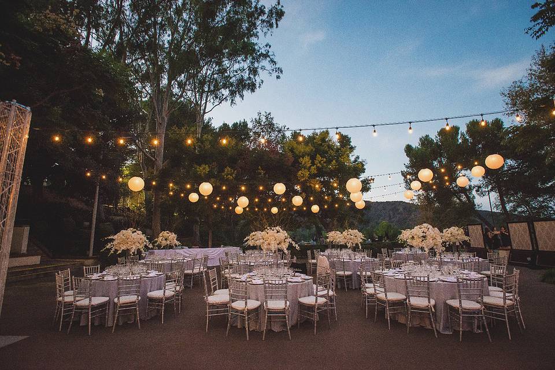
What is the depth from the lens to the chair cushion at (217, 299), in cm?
481.1
